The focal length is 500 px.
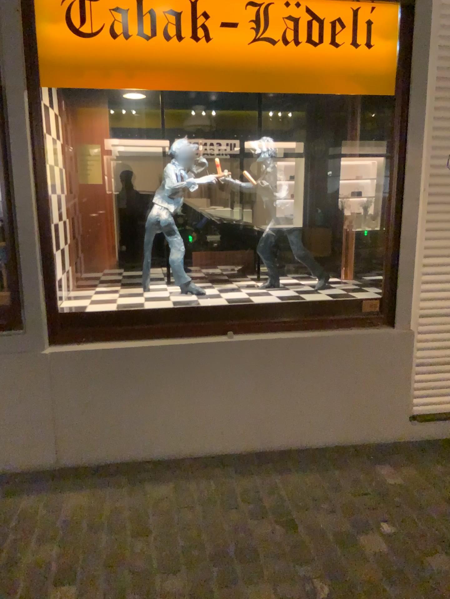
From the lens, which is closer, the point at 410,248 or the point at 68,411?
the point at 68,411

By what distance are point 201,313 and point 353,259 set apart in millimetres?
2552

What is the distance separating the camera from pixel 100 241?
8.28 ft

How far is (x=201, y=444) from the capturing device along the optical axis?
2697 millimetres

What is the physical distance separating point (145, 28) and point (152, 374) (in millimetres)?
1682

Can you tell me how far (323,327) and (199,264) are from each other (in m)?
1.30

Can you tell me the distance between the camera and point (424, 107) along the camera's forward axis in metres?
2.57

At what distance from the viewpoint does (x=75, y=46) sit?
7.57 feet

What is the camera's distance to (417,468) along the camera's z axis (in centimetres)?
262

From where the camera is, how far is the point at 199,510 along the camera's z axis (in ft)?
7.38

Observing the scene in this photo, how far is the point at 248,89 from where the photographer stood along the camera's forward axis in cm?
249

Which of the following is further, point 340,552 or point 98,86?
point 98,86

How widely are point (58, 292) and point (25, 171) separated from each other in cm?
64

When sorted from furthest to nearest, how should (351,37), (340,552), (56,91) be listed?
(351,37)
(56,91)
(340,552)

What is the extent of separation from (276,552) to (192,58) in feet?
7.36

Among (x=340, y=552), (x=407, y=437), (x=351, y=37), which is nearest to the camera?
(x=340, y=552)

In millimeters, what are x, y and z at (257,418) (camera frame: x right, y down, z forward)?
(184, 687, 2721)

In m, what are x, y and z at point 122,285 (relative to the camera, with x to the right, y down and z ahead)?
(-0.62, -0.05, 3.05)

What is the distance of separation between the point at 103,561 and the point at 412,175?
2.33 meters

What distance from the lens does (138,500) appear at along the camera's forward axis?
2.31m

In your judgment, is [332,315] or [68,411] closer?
[68,411]

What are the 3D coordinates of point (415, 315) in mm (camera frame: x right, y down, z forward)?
(1063, 128, 2783)

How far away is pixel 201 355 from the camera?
102 inches
